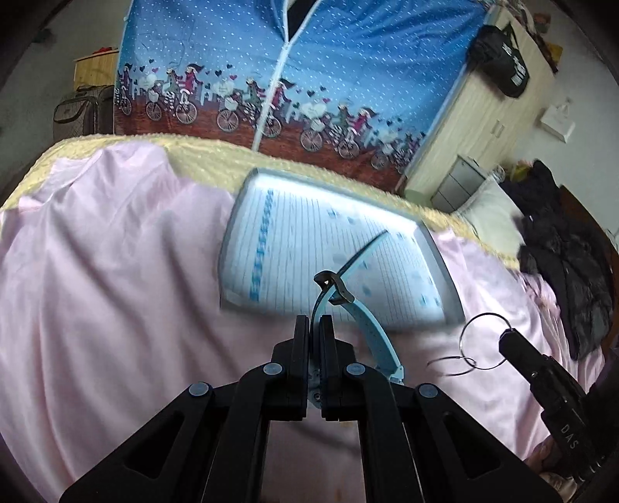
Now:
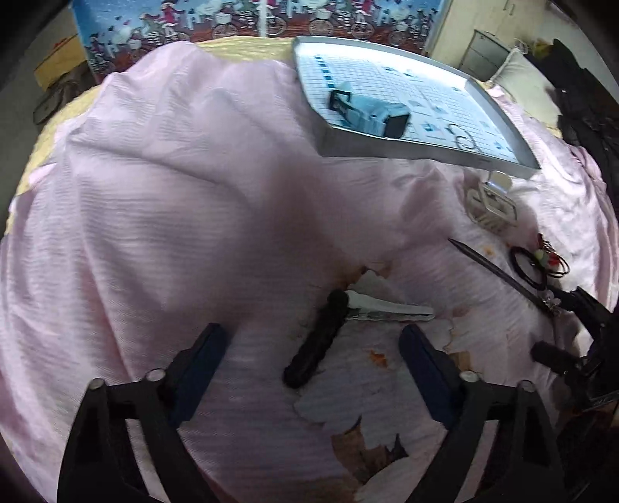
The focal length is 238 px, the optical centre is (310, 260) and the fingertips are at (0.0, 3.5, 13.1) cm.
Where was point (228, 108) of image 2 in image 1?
[163, 242]
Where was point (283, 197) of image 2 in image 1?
[174, 347]
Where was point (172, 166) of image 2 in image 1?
[108, 286]
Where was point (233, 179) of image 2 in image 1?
[144, 318]
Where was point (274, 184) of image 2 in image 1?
[170, 333]
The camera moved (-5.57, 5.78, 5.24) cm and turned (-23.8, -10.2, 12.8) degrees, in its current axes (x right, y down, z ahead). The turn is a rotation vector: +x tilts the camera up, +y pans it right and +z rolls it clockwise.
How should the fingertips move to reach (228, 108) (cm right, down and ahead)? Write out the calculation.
Same point in image 1: (163, 242)
Lens distortion: too large to triangulate
Depth ≈ 17.8 cm
Right of the camera ≈ -7.7 cm
Down from the camera ≈ -14.2 cm
Offset = (right, down, depth) − fingertips = (-7.7, -14.2, 17.8) − (0.0, 3.5, 13.1) = (-7.7, -17.7, 4.7) cm
Is that point where the fingertips would close? no
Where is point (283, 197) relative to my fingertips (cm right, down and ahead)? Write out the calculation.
Same point in image 1: (174, 347)
Lens distortion: too large to triangulate
Depth ≈ 15.3 cm
Right of the camera ≈ -1.8 cm
Down from the camera ≈ -4.2 cm
Offset = (right, down, depth) − fingertips = (-1.8, -4.2, 15.3) − (0.0, 3.5, 13.1) = (-1.8, -7.7, 2.2) cm
Is that point where the fingertips would close? no
